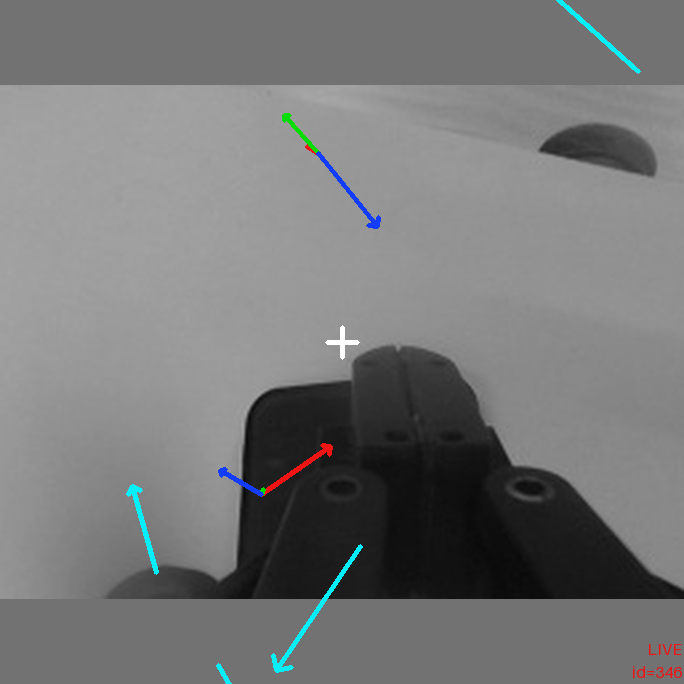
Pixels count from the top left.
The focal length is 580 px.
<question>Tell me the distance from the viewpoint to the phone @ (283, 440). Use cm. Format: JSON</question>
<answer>{"answer_cm": 19.3}</answer>
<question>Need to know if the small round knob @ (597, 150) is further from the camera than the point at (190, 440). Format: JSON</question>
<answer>{"answer": true}</answer>
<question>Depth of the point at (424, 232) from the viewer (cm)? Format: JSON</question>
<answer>{"answer_cm": 22.9}</answer>
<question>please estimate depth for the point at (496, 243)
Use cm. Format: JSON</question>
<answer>{"answer_cm": 21.9}</answer>
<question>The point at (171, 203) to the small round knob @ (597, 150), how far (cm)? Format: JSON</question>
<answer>{"answer_cm": 19.2}</answer>
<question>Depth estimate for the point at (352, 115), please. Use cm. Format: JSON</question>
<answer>{"answer_cm": 26.8}</answer>
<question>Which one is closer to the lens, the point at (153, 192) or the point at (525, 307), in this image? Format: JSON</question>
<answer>{"answer": "point at (525, 307)"}</answer>
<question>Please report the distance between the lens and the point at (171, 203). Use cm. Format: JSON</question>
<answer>{"answer_cm": 26.7}</answer>
